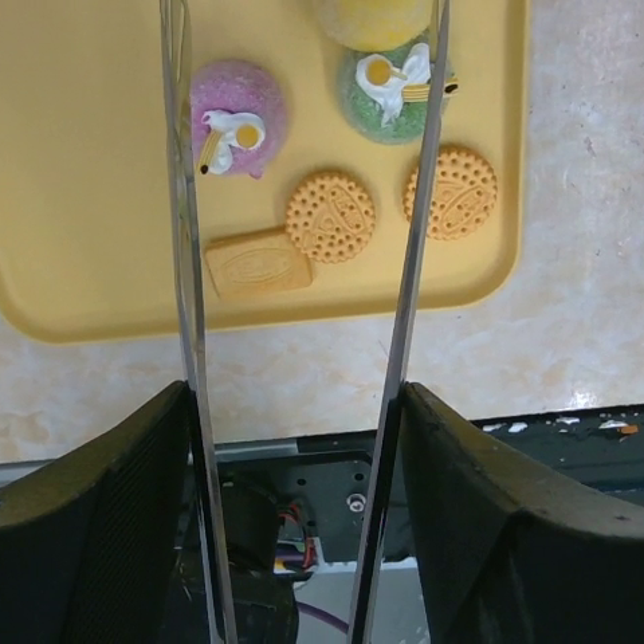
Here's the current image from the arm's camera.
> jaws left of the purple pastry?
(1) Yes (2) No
2
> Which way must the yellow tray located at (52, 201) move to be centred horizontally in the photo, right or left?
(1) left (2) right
2
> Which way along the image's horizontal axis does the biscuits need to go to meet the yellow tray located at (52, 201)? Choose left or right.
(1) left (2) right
1
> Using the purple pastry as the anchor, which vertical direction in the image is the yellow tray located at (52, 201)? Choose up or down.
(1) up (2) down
2
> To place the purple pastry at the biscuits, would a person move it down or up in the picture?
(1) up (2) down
2
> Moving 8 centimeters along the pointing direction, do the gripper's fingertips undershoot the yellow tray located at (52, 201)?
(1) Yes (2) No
1
